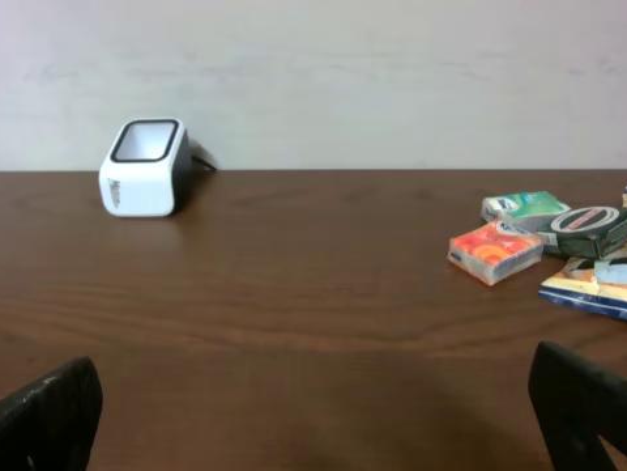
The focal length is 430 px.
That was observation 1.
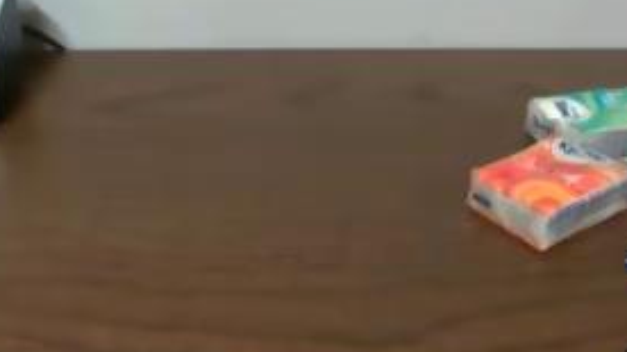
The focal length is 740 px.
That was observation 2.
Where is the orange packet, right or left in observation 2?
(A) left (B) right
(B) right
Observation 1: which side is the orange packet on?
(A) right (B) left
(A) right
